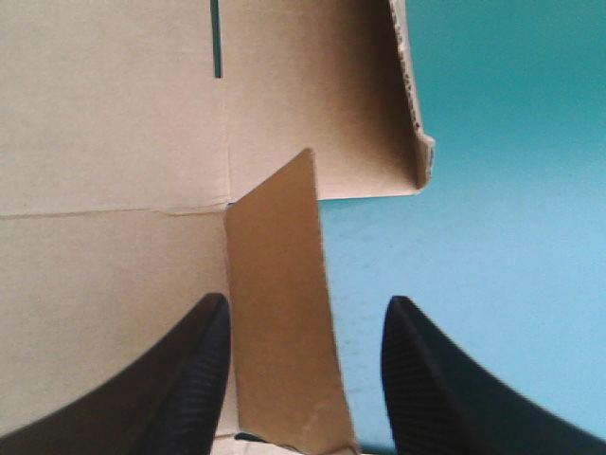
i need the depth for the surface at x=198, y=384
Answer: The surface at x=198, y=384 sits about 9.0 centimeters away.
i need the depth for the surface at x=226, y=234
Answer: The surface at x=226, y=234 sits about 22.0 centimeters away.
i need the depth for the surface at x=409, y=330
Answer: The surface at x=409, y=330 sits about 9.9 centimeters away.
